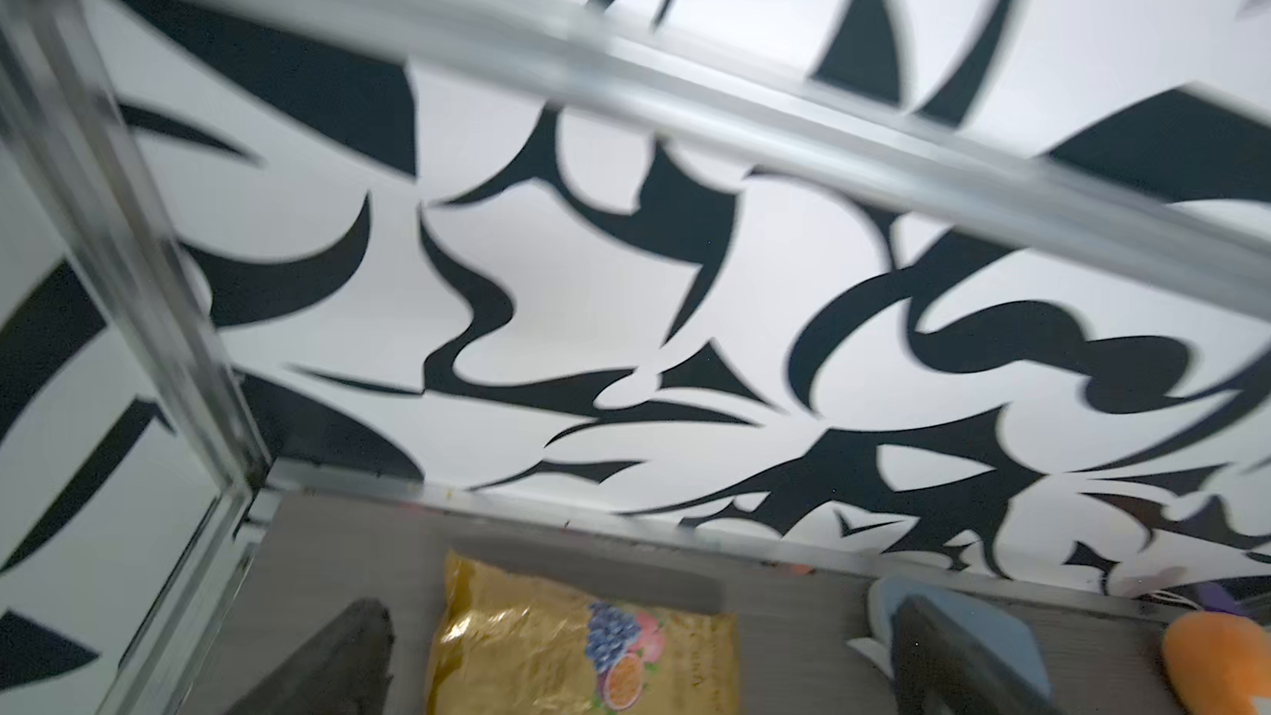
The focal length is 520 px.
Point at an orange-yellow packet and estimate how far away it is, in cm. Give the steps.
Pixel: (583, 694)
Edges: (427, 686), (738, 686)
Apparent size = 738 − 427 = 311 px
Real size ≈ 23.3 cm
Depth = focal length × real size / apparent size = 520 × 23.3 / 311 = 39.0 cm
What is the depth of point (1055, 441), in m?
0.447
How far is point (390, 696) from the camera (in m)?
0.387
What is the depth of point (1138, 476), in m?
0.484
